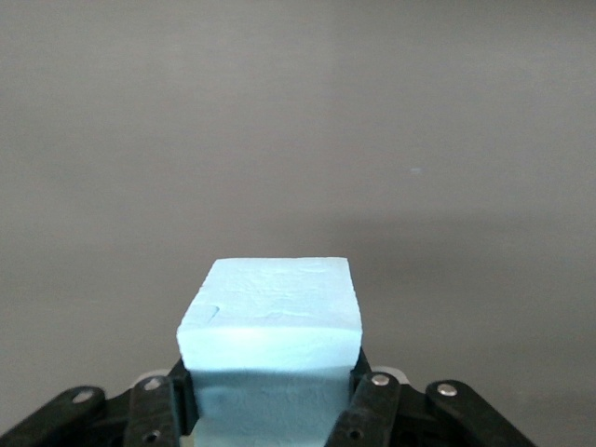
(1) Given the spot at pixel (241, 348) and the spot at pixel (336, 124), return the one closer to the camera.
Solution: the spot at pixel (241, 348)
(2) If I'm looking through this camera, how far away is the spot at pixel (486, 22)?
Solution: 479 mm
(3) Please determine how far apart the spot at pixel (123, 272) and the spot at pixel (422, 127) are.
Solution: 512 mm
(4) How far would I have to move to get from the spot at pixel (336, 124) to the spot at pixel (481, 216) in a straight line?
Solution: 265 mm
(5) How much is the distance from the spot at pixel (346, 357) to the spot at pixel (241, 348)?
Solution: 35 mm
